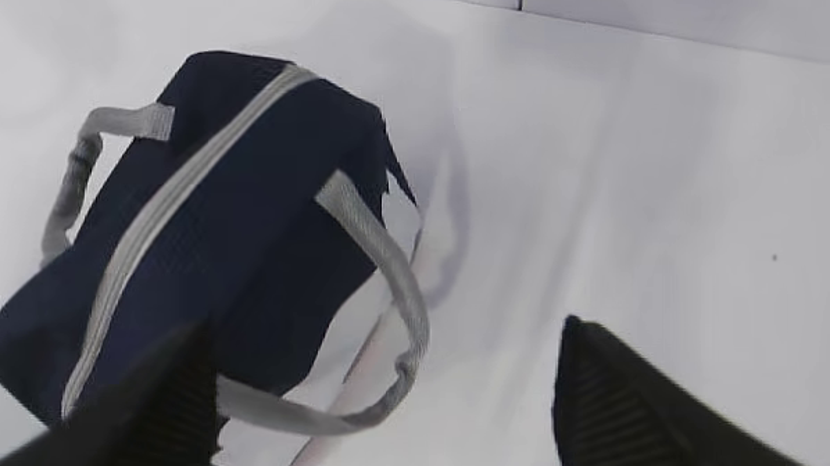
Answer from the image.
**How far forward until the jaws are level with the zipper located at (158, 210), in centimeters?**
17.3 cm

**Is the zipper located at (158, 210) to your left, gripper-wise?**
yes

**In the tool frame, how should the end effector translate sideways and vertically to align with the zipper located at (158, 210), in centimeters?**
9.3 cm left, 4.2 cm down

